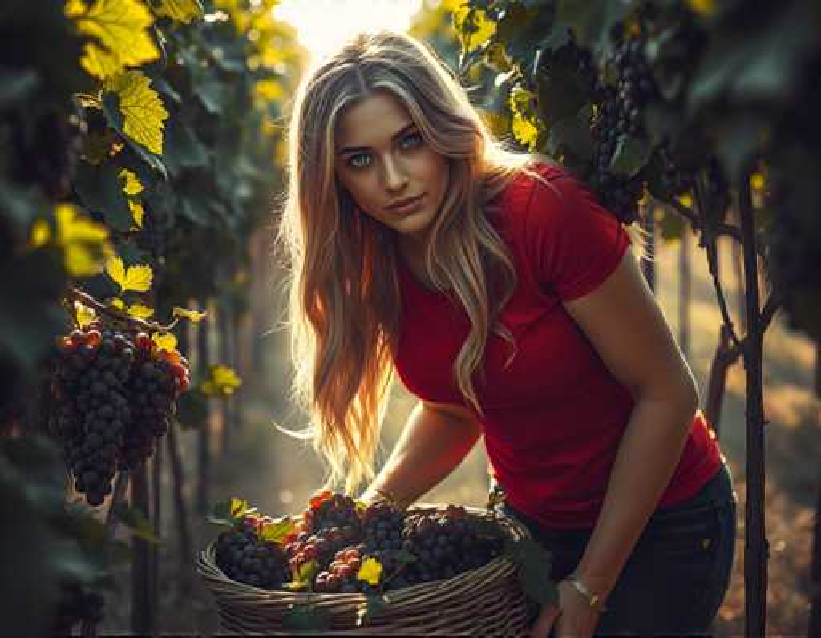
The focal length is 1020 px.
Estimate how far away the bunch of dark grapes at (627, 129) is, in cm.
207.6
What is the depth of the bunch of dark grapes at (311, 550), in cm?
212.3
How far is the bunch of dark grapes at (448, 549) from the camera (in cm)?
207.0
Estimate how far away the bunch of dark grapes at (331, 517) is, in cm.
227.0
